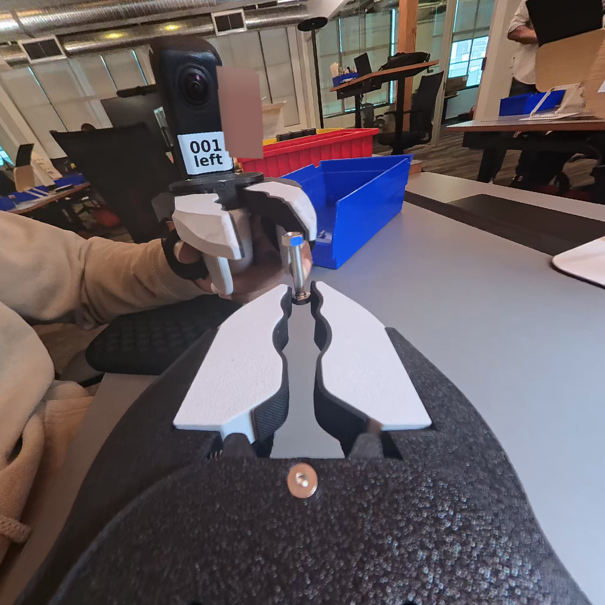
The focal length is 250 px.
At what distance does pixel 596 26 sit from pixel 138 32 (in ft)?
21.475

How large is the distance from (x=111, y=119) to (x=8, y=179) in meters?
2.544

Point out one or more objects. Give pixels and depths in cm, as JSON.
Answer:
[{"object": "red bin", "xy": [314, 147], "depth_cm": 72.7}, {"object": "small nut", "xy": [299, 296], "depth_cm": 13.1}, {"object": "white board", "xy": [582, 262], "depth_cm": 29.8}, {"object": "grey table", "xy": [458, 327], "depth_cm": 25.4}, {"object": "silver bolt", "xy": [296, 262], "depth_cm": 12.0}]

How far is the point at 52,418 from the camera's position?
0.806 ft

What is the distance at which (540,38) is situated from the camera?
53.99 inches

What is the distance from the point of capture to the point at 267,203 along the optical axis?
0.498 feet

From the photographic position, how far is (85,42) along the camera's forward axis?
177.32 inches

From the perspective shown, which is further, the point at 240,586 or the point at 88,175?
the point at 88,175

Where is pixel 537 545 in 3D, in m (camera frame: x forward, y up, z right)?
(0.045, -0.043, 0.041)

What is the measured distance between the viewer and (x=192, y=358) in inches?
3.24

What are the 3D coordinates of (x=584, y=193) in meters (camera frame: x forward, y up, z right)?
(1.658, 0.709, 1.843)

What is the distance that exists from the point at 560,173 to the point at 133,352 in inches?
99.29

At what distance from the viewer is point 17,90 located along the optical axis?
4.883 metres

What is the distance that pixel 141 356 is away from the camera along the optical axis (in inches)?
10.57

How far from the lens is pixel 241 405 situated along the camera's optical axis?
0.222 ft

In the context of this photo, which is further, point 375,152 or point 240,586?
point 375,152

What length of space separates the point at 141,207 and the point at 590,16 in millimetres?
2201

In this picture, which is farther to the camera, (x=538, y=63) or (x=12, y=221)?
(x=538, y=63)
